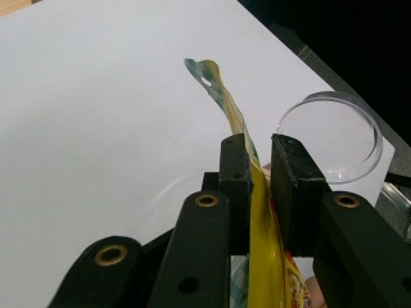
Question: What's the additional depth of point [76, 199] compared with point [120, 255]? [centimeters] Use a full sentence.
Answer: The additional distance from the camera to point [76, 199], beyond point [120, 255], is 21.4 cm.

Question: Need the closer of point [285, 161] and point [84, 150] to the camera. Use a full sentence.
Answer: Of point [285, 161] and point [84, 150], nearest the camera position is point [285, 161].

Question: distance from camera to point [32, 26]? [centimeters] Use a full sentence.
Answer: The picture puts point [32, 26] at a depth of 32.8 cm.

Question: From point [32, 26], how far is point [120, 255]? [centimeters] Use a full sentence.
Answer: In the real scene, point [32, 26] and point [120, 255] are separated by 35.6 cm, point to point.

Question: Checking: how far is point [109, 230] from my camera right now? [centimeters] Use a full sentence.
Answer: Point [109, 230] sits 27.6 cm from the camera.

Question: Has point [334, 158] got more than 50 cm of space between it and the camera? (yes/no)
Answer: no

